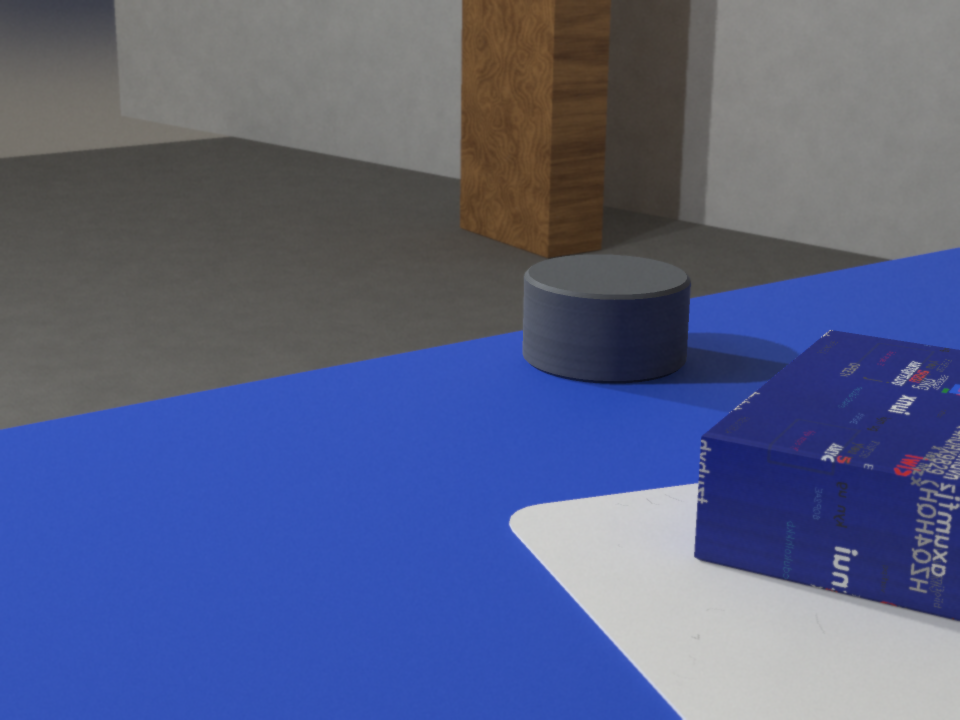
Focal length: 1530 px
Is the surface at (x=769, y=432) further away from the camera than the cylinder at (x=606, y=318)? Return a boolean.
False
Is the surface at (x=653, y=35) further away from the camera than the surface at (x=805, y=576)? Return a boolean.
True
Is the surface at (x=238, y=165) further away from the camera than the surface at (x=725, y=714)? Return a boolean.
True
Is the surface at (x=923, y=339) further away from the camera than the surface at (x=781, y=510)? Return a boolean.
True
